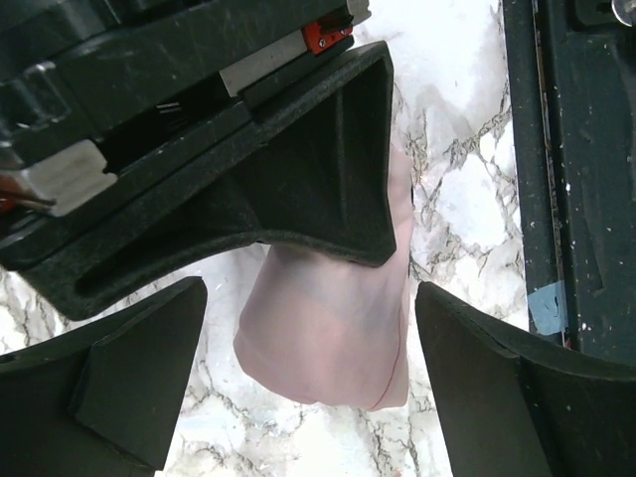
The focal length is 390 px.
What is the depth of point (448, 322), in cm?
10.7
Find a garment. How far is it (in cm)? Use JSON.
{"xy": [321, 338], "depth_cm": 13.5}
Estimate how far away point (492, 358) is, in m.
0.079
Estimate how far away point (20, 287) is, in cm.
24.6
